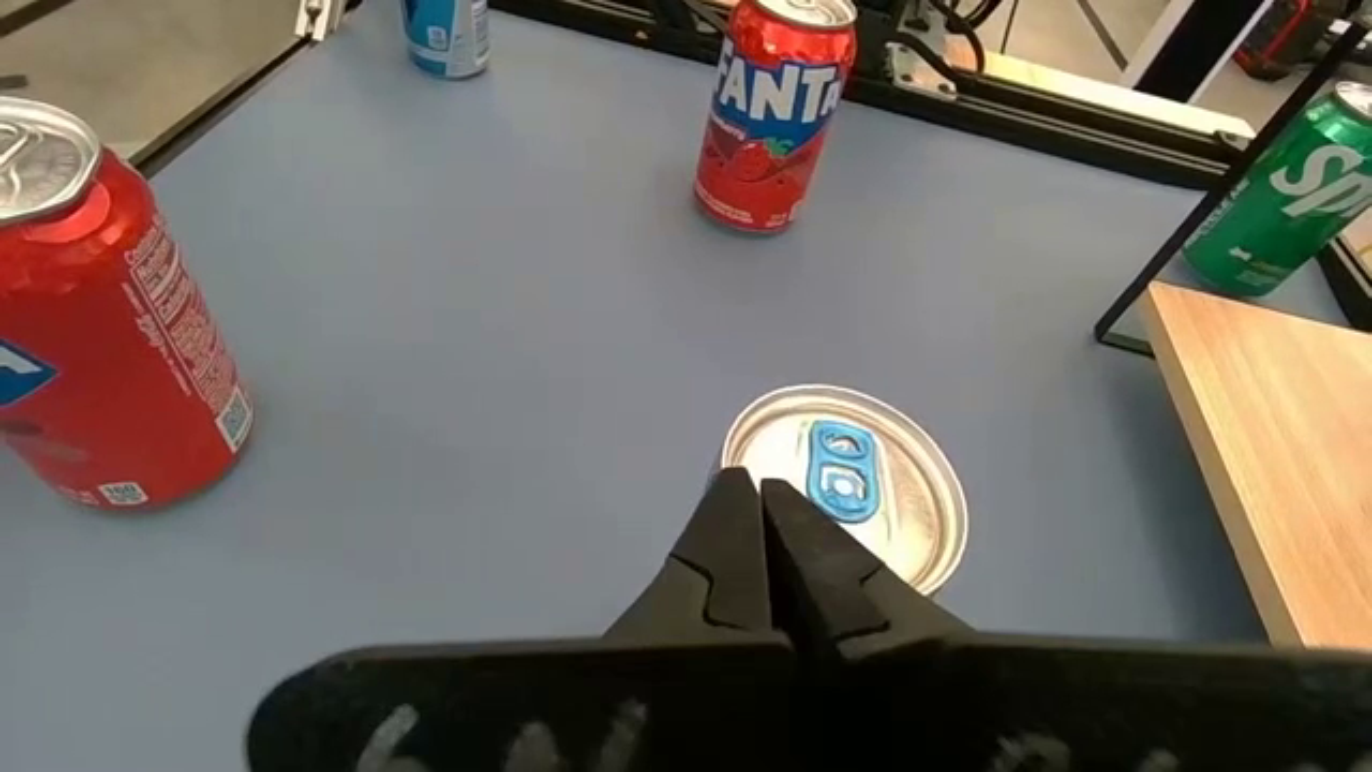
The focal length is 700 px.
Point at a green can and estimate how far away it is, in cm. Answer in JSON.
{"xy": [1302, 191], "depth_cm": 40.2}
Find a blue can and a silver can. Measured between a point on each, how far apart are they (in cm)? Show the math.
Blue can: pixel (440, 41), depth ≈ 44.2 cm
Silver can: pixel (822, 438), depth ≈ 14.8 cm
Gap in the image plane ≈ 30.0 cm
Depth gap = 44.2 - 14.8 = 29.4 cm
Total distance = √(gap in the image plane² + depth gap²) = √(30.0² + 29.4²) = 42.0 cm
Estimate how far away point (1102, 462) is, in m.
0.348
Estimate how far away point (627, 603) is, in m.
0.256
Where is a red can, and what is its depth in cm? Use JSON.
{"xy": [125, 408], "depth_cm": 20.6}
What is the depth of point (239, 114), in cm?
40.0
